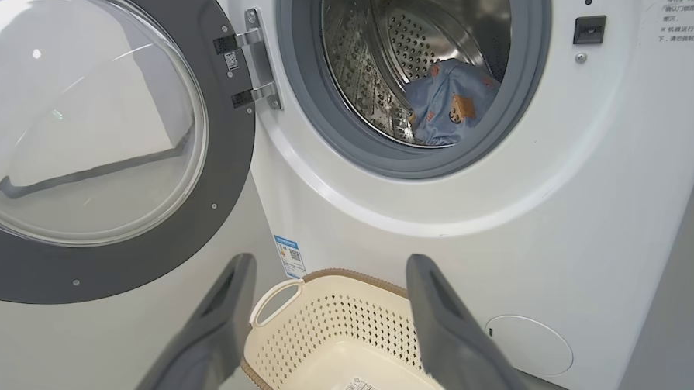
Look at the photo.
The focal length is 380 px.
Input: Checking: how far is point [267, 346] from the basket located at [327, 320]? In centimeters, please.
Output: approximately 11.8 cm
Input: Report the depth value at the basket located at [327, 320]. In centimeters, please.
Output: approximately 63.1 cm
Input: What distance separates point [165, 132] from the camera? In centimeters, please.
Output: approximately 45.7 cm
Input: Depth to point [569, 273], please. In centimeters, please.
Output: approximately 41.8 cm
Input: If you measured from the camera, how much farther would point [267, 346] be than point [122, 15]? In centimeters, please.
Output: approximately 15.7 cm
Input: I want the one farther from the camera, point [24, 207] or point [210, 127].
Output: point [210, 127]
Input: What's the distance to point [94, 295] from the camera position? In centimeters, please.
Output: approximately 46.2 cm
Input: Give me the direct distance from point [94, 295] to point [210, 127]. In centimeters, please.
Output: approximately 26.4 cm
